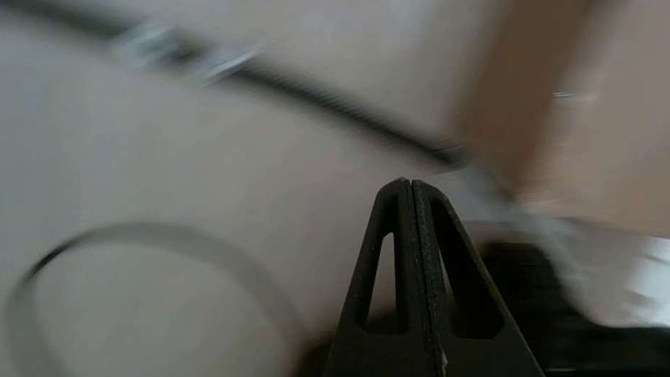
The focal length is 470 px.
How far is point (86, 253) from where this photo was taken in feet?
1.373

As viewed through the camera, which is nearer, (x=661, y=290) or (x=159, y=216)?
(x=159, y=216)

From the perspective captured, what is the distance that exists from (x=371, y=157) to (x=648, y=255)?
411 millimetres

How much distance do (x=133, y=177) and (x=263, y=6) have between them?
17.3 centimetres

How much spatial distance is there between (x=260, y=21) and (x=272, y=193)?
0.483 ft

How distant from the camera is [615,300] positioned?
1.943ft

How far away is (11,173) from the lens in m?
0.369

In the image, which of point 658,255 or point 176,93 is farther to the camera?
point 658,255

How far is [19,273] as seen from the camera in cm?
41.5

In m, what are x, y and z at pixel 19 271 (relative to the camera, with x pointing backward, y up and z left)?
(-0.414, -0.072, 0.272)

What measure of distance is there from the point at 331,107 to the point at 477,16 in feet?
0.457

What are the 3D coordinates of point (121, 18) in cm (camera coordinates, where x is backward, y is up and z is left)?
(-32.8, 11.4, 14.3)

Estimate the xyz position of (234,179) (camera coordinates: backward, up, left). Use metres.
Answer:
(-0.409, 0.007, 0.086)

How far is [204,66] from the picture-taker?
35.5cm

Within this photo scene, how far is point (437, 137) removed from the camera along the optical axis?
42.7cm

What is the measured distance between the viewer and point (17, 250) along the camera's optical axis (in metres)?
0.404

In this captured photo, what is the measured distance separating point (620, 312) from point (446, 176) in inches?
14.67

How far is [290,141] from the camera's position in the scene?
0.400 m

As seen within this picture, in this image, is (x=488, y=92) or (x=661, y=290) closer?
(x=488, y=92)

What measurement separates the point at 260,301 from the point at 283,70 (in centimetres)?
24.2

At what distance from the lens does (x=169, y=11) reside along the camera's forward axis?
0.331 metres
